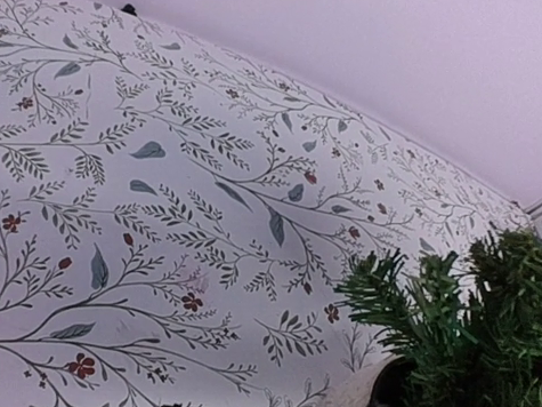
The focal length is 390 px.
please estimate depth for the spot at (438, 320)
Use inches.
Approximately 6.1 in.
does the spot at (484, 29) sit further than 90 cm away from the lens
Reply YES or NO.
NO.
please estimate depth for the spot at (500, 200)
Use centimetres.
I'd say 73.8 cm.
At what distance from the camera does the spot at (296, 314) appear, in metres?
The camera is 0.307 m from the spot at (296, 314).
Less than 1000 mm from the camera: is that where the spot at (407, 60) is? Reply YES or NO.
YES.
